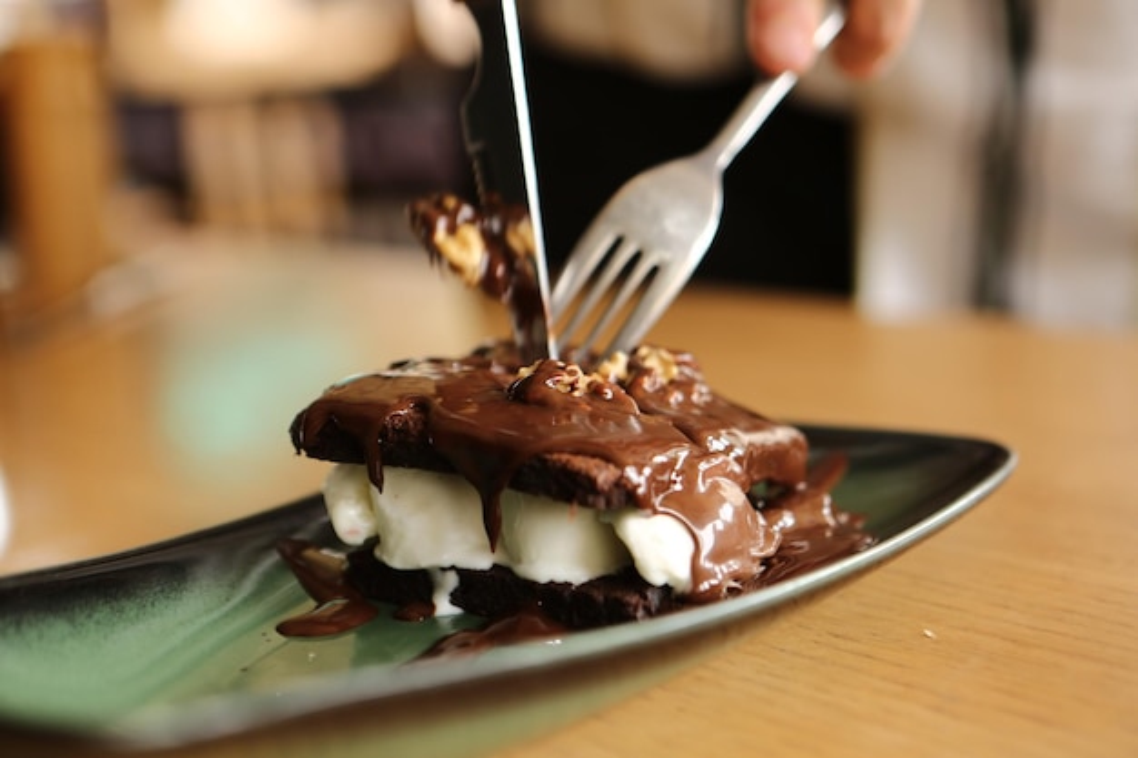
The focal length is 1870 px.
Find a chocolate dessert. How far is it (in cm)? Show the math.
Pixel: (549, 480)
Edge pixels: (293, 442), (855, 518)
Size in pixels = √((855 − 293)² + (518 − 442)²) = 567 px
Actual size ≈ 10.5 cm
Depth = focal length × actual size ÷ size in pixels = 1870 × 10.5 ÷ 567 = 34.6 cm
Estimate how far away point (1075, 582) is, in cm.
36.7
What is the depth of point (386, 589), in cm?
36.1
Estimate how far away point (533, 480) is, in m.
0.33
